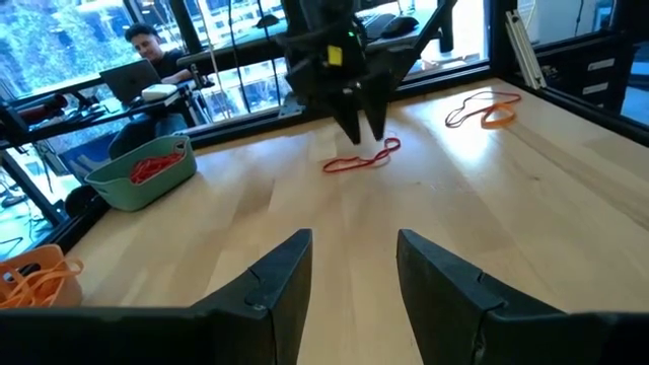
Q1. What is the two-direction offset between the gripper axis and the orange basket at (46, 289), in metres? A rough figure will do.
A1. left: 0.28 and down: 0.14

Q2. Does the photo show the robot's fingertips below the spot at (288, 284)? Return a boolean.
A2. false

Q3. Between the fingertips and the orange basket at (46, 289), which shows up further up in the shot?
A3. the fingertips

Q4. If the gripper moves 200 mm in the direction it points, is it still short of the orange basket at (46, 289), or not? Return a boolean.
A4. false

